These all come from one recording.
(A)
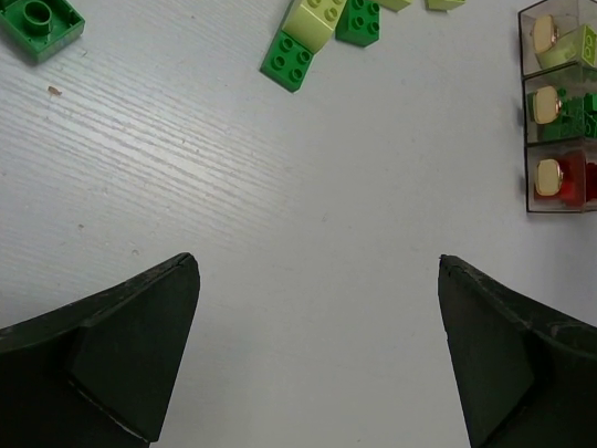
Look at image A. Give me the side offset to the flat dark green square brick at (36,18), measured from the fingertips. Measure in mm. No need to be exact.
159 mm to the left

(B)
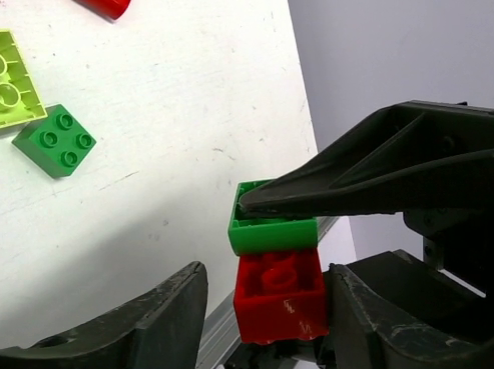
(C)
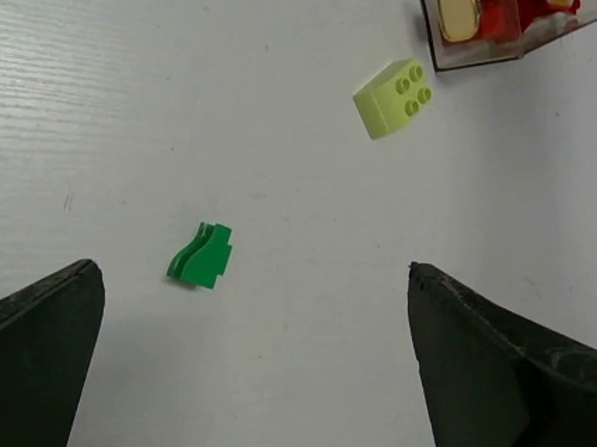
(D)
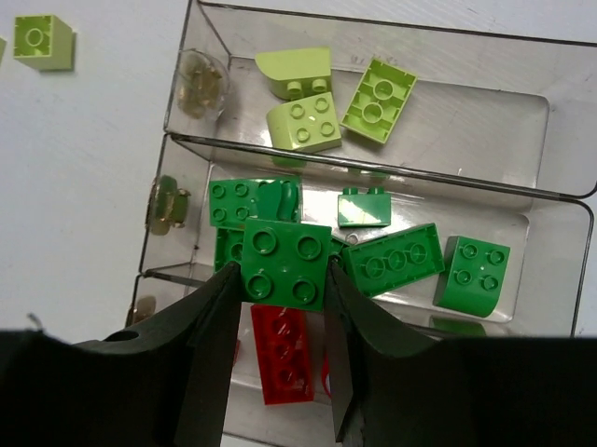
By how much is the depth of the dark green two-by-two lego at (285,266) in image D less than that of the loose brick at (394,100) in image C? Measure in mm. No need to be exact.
210 mm

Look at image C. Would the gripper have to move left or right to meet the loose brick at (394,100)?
right

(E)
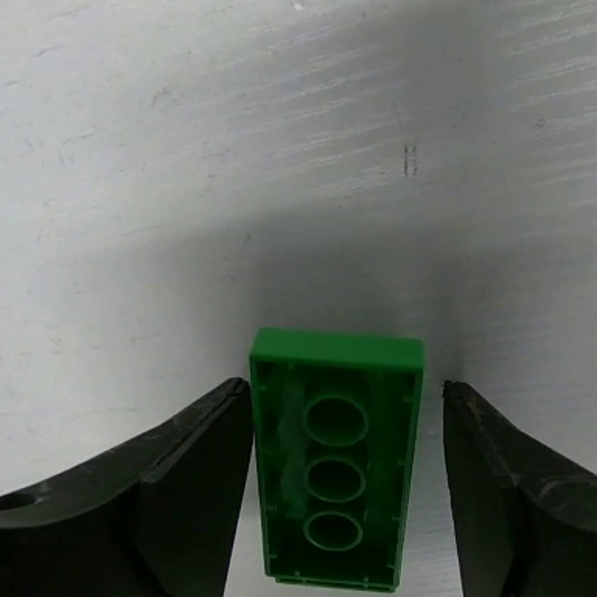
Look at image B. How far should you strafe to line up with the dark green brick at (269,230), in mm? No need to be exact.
1 mm to the right

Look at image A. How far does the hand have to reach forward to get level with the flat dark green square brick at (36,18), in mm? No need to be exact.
151 mm

